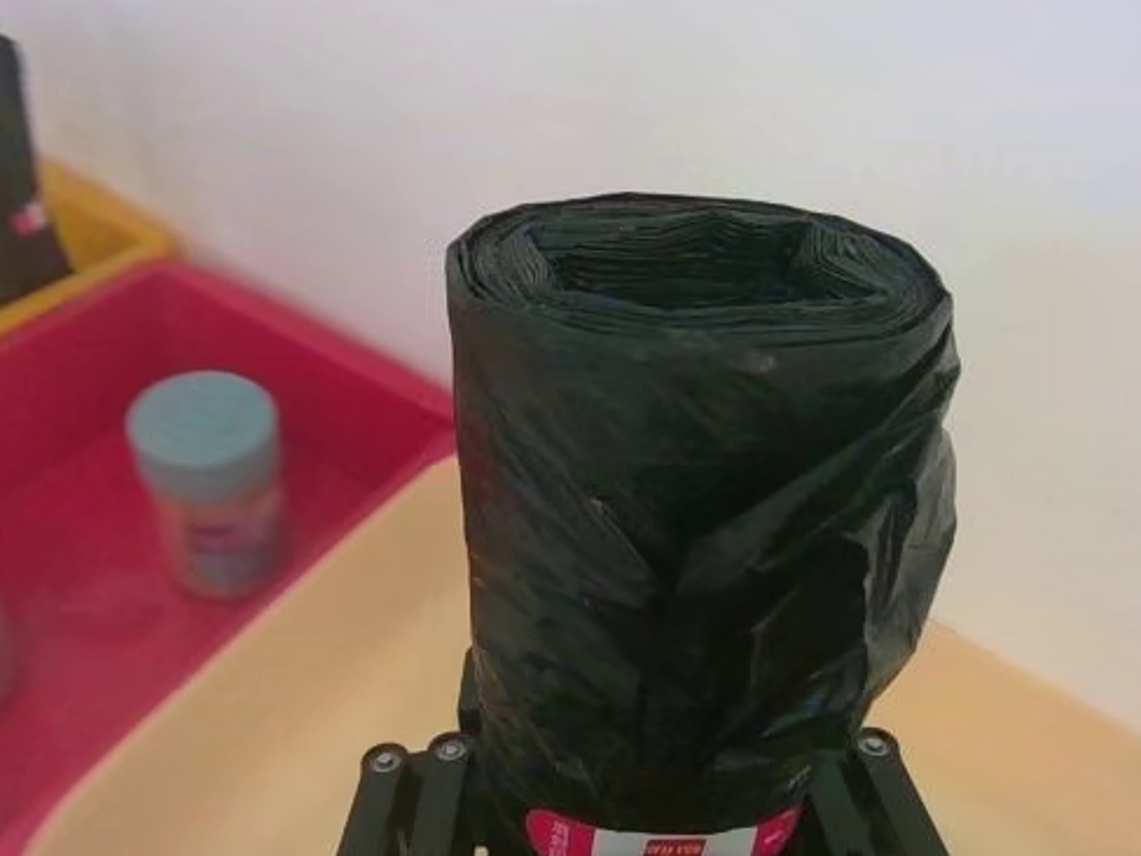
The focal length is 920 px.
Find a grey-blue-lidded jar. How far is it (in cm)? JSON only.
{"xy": [204, 426], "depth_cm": 31.8}
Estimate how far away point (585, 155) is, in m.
0.296
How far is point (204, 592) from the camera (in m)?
0.360
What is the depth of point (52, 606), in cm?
35.2
